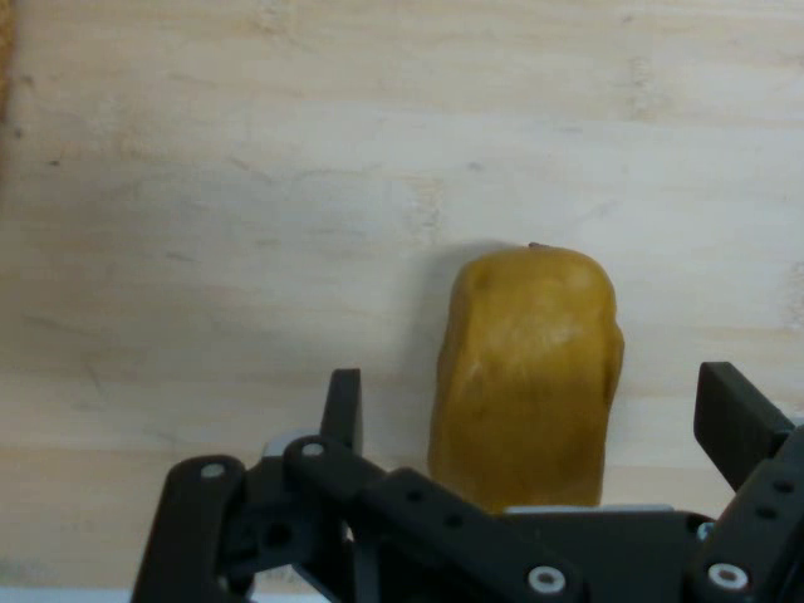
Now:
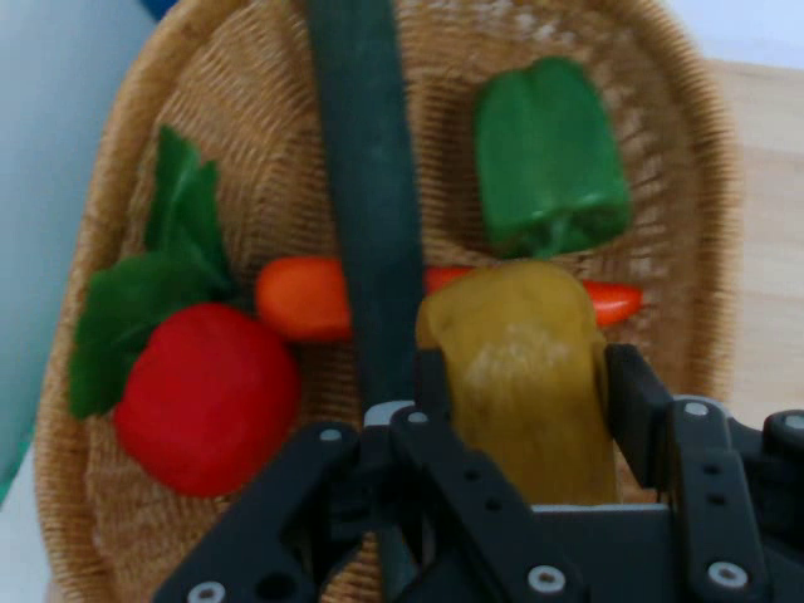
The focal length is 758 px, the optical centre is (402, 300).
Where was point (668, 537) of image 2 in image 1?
on the gripper
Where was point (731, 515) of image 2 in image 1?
on the gripper
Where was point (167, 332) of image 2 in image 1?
out of view
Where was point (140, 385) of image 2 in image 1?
out of view
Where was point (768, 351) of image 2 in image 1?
out of view
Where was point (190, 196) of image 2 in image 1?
out of view
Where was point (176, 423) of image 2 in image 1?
out of view
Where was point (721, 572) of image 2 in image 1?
on the gripper
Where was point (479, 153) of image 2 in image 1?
out of view
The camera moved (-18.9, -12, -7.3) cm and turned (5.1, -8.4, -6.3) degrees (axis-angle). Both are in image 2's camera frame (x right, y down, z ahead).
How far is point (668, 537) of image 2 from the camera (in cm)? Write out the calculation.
Same point in image 1: it moves with the camera, so can't triangulate
Depth by eye ≈ 11.2 cm
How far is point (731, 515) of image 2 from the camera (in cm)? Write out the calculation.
Same point in image 1: it moves with the camera, so can't triangulate
Depth by eye ≈ 10.8 cm
